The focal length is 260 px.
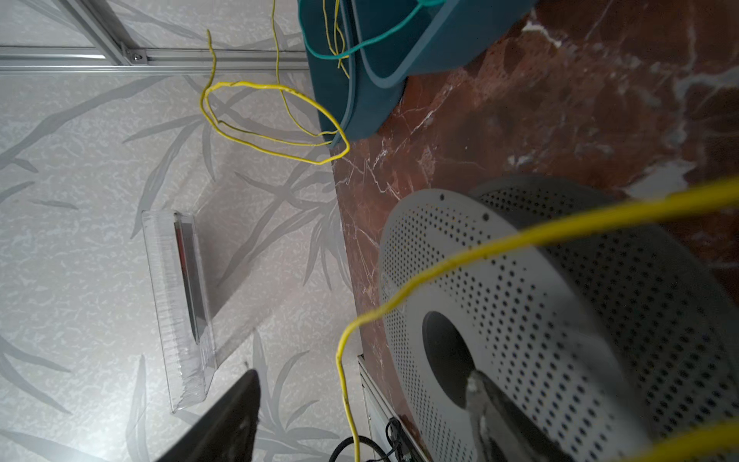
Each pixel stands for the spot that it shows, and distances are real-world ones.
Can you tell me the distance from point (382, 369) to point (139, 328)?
1.724 ft

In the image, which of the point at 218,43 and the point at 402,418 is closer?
the point at 402,418

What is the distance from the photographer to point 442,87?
0.219 m

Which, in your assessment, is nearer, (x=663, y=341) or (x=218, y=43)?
(x=663, y=341)

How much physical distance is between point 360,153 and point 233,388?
386 millimetres

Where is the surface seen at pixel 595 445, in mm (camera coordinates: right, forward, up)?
(76, 84, -64)

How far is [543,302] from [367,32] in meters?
0.203

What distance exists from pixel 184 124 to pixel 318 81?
39.7 centimetres

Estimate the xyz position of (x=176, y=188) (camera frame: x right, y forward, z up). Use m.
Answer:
(-0.410, 0.581, 0.092)

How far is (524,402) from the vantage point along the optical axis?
0.356ft

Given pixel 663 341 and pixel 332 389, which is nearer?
pixel 663 341

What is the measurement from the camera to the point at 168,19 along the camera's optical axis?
1.580ft

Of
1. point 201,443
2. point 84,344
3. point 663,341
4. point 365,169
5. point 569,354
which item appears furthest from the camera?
point 84,344

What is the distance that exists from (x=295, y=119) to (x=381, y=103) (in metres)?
0.455

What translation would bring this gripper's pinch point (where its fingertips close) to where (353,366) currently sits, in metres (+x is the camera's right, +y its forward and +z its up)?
(-0.015, 0.616, -0.291)

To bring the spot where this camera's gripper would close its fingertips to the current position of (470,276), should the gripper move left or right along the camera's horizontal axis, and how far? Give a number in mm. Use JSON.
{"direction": "right", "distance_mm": 55}

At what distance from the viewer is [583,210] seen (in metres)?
0.132

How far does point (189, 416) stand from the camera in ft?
1.942

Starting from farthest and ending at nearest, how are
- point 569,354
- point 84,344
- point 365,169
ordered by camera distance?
1. point 84,344
2. point 365,169
3. point 569,354

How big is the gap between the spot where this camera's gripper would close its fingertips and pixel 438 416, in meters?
0.125

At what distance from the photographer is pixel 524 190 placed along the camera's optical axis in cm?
16.2

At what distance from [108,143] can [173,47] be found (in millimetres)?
232

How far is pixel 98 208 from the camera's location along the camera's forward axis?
1.766 feet

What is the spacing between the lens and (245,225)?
0.625 metres

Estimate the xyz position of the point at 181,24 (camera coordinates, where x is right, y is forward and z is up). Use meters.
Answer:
(-0.340, 0.496, 0.374)

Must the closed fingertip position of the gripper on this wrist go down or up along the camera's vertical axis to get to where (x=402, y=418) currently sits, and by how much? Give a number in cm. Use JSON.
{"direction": "down", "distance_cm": 25.4}

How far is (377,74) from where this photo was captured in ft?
0.600
